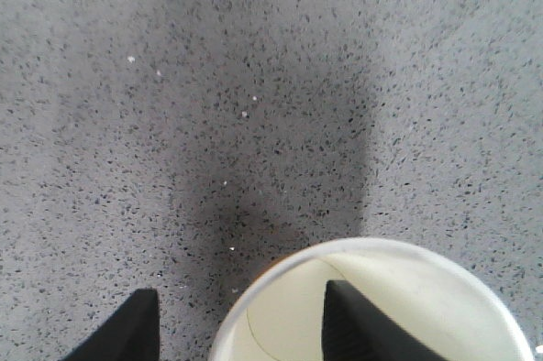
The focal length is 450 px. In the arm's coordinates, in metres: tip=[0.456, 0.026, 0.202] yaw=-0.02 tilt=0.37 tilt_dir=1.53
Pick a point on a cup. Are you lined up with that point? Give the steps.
Cup: pixel (431, 300)
Where the gripper would land: (238, 305)
Error right in the image ~ 0.062 m
Error up in the image ~ -0.002 m
Image right, in the arm's axes = (cos(yaw), sin(yaw)) = (cos(-0.02), sin(-0.02)) = (1.000, -0.020)
Image up, in the arm's axes = (-sin(yaw), cos(yaw)) = (0.020, 1.000)
Move = error right * image right + error up * image up = 0.062 * (1.000, -0.020) + (-0.002) * (0.020, 1.000) = (0.062, -0.003) m
Goal = tip + move = (0.456, 0.026) + (0.062, -0.003) = (0.518, 0.023) m
Length of the move = sqrt(0.062**2 + (-0.003)**2) = 0.062 m
Lined up (within 0.02 m)? 0.062 >= 0.02, so no
